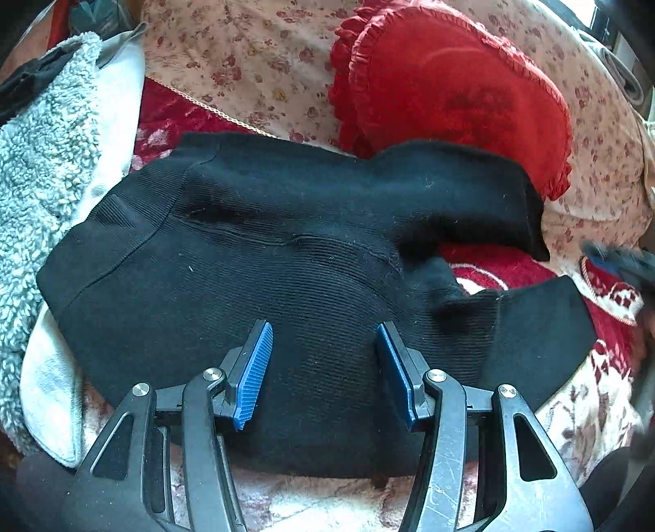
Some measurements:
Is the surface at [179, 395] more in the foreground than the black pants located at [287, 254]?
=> yes
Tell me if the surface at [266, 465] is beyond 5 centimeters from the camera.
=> yes
